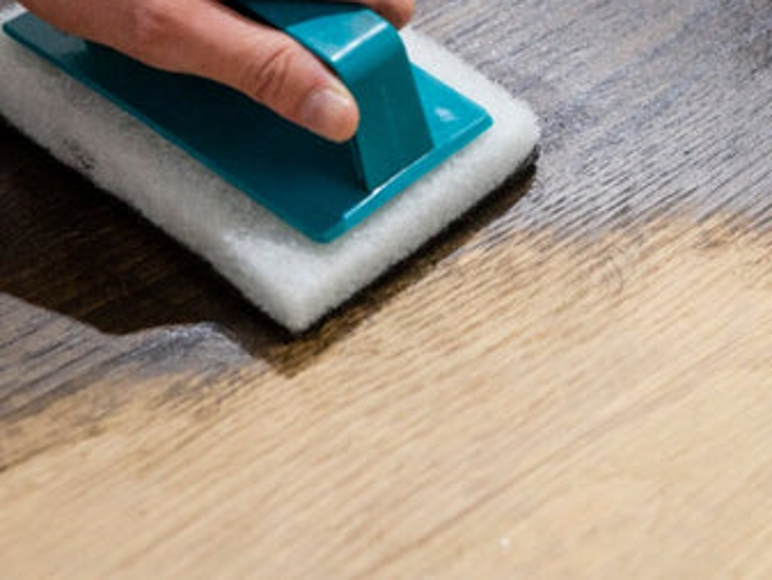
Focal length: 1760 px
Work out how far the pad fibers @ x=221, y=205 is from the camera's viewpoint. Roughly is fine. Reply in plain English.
About 49cm.
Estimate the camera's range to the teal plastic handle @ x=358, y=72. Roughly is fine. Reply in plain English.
The camera is 47cm from the teal plastic handle @ x=358, y=72.
